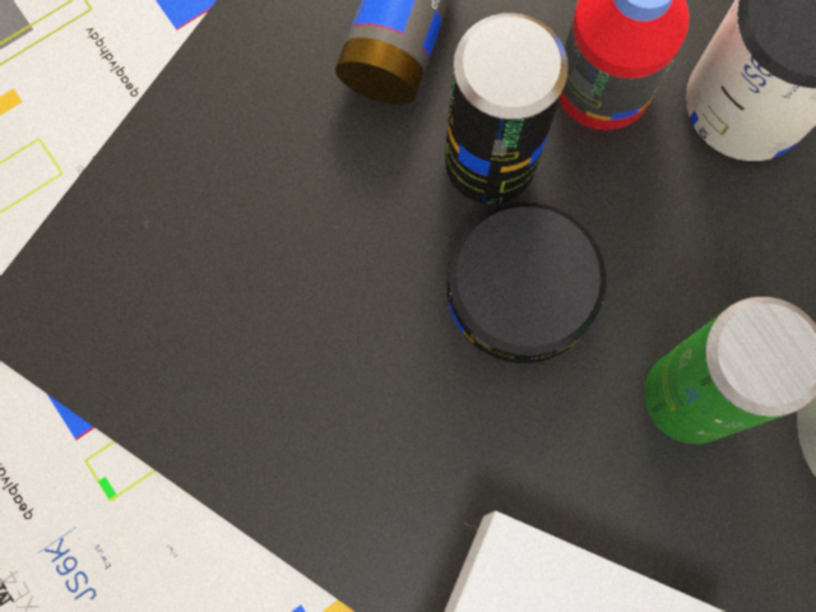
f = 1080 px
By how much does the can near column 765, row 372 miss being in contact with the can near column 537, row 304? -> 41 mm.
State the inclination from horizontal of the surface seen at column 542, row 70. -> 0 deg.
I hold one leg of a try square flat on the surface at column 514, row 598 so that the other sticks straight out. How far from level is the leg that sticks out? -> 90 deg.
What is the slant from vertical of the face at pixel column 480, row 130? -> 0 deg.
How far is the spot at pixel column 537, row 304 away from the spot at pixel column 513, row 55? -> 139 mm.
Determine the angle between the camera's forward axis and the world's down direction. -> 13 deg.
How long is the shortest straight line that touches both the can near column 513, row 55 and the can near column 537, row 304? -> 9 mm.
